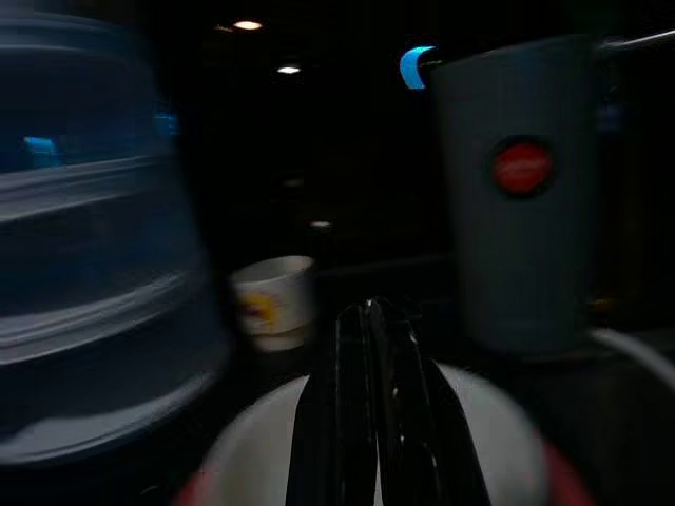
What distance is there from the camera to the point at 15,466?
0.343 m

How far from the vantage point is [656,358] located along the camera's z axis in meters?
0.358

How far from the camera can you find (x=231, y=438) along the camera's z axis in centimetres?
23.6

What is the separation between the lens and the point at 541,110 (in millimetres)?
290

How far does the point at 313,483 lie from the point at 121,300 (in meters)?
0.344

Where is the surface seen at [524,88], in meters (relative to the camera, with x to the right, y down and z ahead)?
(0.123, -0.109, 0.288)

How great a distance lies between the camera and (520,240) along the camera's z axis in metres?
0.323

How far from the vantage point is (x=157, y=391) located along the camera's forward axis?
386 millimetres

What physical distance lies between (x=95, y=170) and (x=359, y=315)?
319 millimetres

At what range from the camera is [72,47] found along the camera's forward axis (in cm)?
33.6

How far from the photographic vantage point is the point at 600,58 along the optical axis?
11.42 inches

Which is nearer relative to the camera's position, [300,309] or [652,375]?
[652,375]

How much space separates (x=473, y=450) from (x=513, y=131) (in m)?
0.277

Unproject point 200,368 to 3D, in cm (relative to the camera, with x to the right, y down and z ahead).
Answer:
(-13.7, 11.5, 41.2)

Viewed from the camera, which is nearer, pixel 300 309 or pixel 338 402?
pixel 338 402

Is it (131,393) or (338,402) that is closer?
(338,402)

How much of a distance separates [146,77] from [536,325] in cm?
40.9

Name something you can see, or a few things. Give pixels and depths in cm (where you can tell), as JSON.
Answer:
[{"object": "large clear container", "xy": [84, 265]}, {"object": "bowl", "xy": [504, 444]}, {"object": "cup", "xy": [272, 303], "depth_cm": 43.1}]
